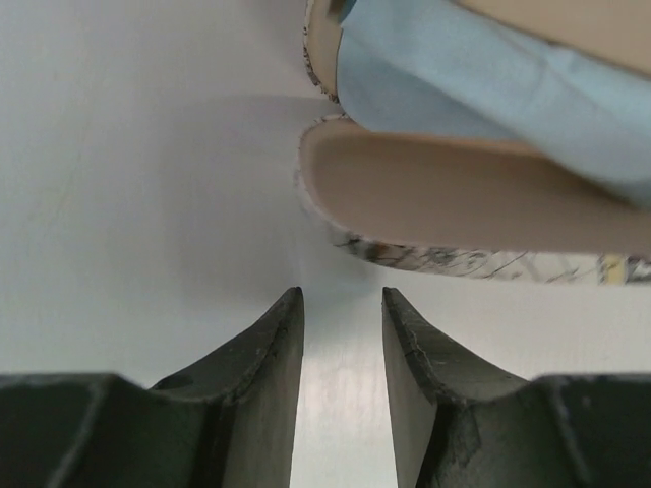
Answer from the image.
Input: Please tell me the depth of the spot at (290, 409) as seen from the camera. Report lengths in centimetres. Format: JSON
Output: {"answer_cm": 11.1}
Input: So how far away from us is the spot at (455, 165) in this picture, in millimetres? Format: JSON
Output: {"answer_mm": 138}
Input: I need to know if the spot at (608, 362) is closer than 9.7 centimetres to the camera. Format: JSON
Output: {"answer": false}
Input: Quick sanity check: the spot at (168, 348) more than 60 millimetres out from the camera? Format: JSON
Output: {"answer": true}
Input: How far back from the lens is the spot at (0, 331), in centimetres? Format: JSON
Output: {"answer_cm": 13.8}
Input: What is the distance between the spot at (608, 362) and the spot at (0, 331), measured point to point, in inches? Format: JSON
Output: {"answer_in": 9.2}
